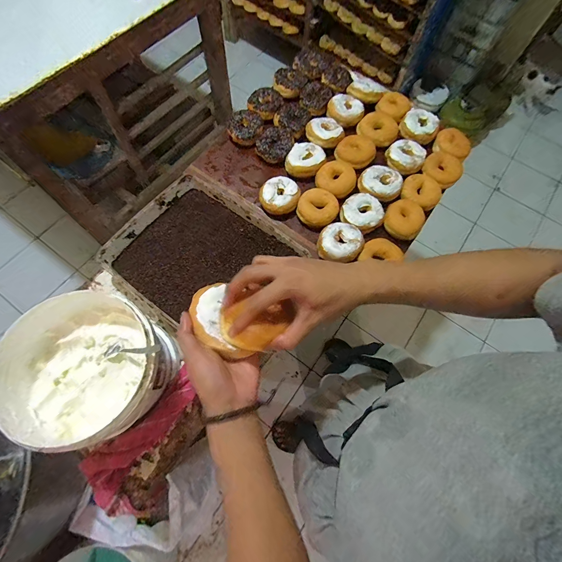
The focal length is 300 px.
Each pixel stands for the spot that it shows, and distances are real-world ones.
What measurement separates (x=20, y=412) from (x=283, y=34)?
253.1 centimetres

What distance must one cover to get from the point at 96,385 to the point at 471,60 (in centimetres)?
251.9

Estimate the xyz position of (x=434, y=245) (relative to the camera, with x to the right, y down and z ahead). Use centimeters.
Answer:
(87.1, -19.9, 172.6)

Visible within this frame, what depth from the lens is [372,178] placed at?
74.9cm

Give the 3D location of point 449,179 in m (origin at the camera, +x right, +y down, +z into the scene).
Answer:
(0.430, -0.259, 0.777)

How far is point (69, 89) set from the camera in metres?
1.110

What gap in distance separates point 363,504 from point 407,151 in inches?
31.37

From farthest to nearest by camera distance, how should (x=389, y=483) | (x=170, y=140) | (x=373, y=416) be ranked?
1. (x=170, y=140)
2. (x=373, y=416)
3. (x=389, y=483)

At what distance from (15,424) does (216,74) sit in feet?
5.347

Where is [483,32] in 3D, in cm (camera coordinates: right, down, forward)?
(117.1, -143.6, 175.0)

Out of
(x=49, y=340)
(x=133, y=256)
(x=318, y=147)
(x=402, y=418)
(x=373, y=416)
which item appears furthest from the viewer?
(x=318, y=147)

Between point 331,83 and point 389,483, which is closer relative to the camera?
point 389,483

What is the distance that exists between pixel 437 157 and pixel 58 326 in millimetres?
943

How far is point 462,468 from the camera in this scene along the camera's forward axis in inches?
8.82

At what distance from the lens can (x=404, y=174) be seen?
78.8 centimetres

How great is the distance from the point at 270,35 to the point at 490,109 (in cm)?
160.6

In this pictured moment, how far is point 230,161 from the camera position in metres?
0.802

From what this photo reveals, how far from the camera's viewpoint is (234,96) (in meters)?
2.283

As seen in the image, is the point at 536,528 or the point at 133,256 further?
the point at 133,256

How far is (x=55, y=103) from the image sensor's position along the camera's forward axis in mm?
1119

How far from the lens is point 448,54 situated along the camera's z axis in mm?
1818

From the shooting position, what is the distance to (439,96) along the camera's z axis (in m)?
1.944

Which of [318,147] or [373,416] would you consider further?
[318,147]
